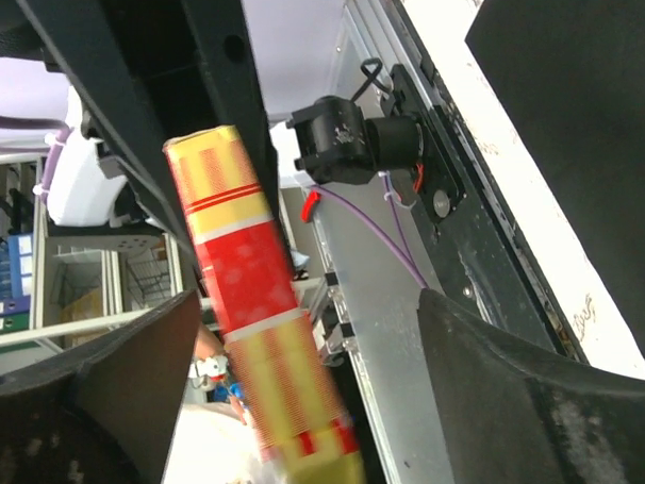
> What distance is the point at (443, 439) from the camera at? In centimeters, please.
55.8 cm
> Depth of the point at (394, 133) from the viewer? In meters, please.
0.462 m
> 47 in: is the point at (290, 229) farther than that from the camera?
Yes
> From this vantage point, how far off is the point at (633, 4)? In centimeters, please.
24.4 cm
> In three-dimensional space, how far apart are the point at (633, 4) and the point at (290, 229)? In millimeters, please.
1997 mm
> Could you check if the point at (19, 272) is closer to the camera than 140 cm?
No
